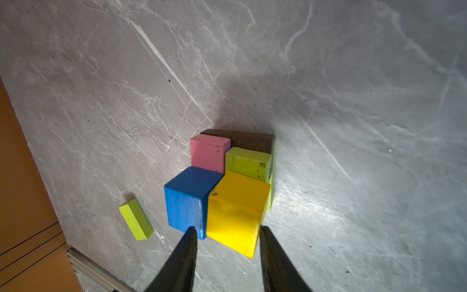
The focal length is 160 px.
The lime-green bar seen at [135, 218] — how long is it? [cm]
6.3
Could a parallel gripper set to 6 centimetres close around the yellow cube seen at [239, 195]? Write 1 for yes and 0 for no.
1
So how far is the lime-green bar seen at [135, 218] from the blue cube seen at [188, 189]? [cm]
20.6
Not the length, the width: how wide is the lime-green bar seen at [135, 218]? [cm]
3.0
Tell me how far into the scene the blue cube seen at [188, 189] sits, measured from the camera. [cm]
10.2
